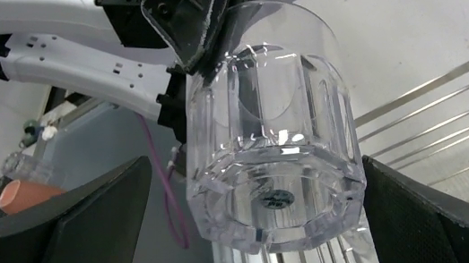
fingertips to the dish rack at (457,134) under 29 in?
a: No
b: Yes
b: Yes
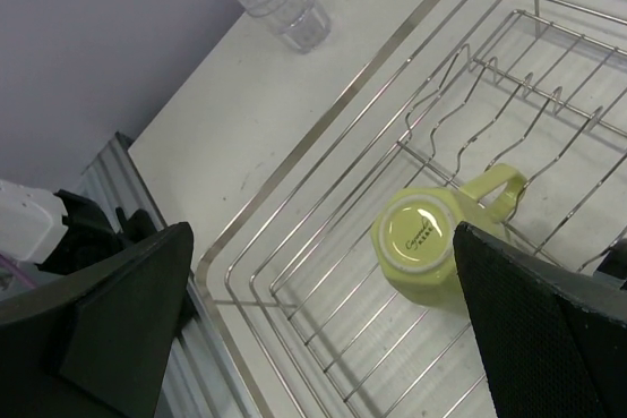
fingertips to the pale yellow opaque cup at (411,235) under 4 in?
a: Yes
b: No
b: No
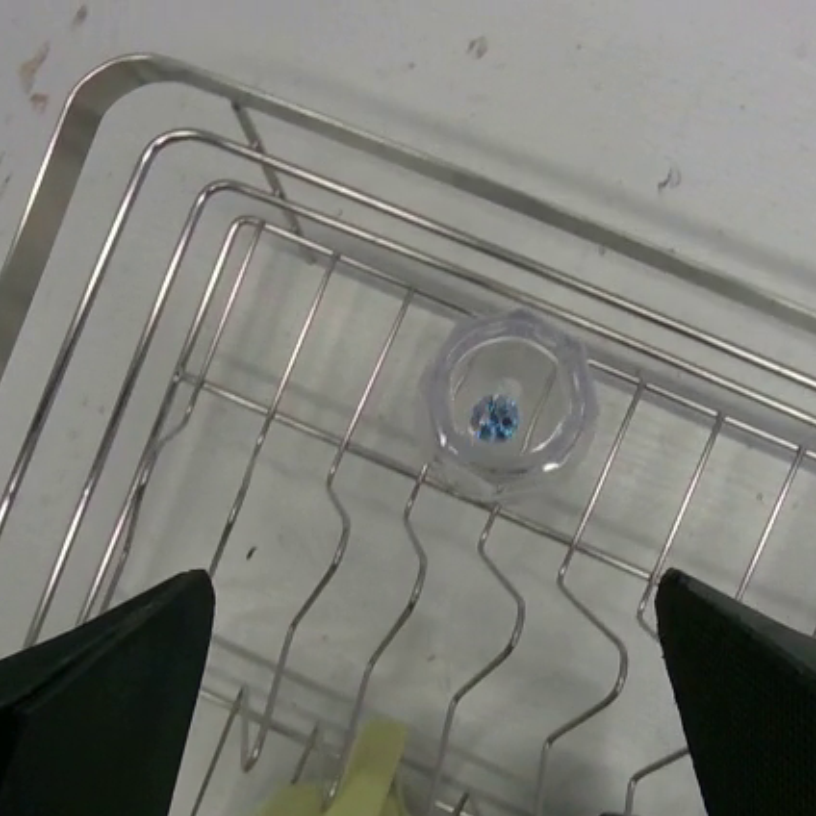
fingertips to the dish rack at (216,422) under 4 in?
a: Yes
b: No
b: No
